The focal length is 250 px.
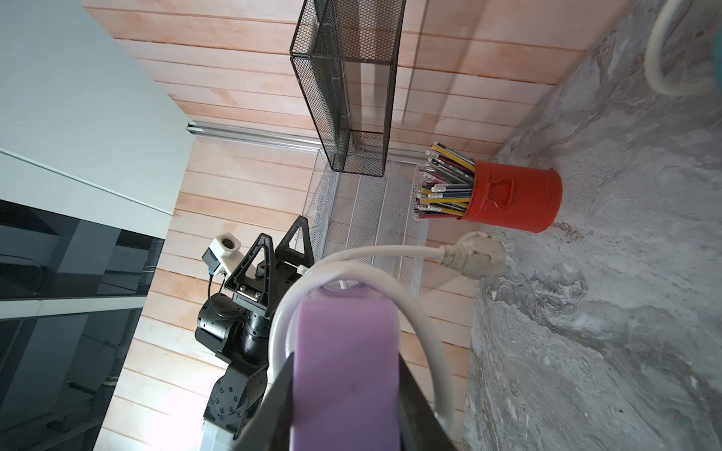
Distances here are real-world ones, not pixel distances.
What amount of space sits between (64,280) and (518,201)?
2.62 m

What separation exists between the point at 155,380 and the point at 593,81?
1.12m

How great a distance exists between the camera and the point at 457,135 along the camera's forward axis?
612 millimetres

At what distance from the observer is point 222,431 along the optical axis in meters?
0.34

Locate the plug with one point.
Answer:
(478, 257)

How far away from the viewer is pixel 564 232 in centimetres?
32.9

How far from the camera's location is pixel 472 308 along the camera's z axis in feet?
2.06

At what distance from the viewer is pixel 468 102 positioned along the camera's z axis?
20.20 inches

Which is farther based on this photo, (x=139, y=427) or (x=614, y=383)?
(x=139, y=427)

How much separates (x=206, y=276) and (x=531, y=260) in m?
0.81

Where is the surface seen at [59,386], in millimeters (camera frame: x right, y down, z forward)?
(-2071, 1108, 1821)

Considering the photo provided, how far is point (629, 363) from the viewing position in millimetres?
223

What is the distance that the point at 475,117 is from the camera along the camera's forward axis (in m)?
0.54

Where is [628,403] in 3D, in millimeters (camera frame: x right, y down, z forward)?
(246, 147, 220)

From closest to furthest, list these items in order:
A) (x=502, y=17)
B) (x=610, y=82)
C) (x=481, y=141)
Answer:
(x=610, y=82), (x=502, y=17), (x=481, y=141)

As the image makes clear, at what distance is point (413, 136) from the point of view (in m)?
0.66

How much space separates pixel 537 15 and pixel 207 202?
0.88 metres

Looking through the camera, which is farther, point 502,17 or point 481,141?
point 481,141
